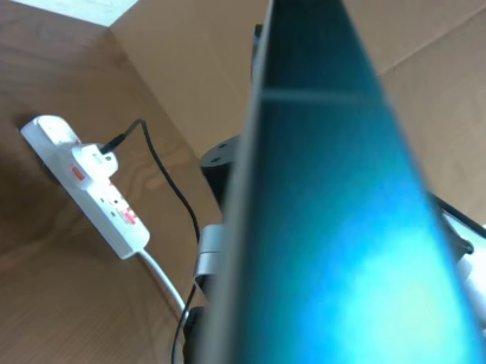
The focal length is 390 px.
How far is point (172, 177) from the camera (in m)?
0.75
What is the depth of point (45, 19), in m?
0.65
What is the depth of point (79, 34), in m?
0.73
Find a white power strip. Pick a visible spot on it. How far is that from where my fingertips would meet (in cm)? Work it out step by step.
Where the fingertips would meet: pixel (279, 349), depth ≈ 9.5 cm
White power strip: pixel (82, 167), depth ≈ 46.1 cm
Forward = object depth - fingertip depth = 46.1 - 9.5 = 36.6 cm
Right of the fingertips ≈ -24.2 cm
Down from the fingertips ≈ -8.9 cm
Total distance = sqrt(forward^2 + right^2 + down^2) = sqrt(36.6^2 + (-24.2)^2 + (-8.9)^2) = 44.8 cm
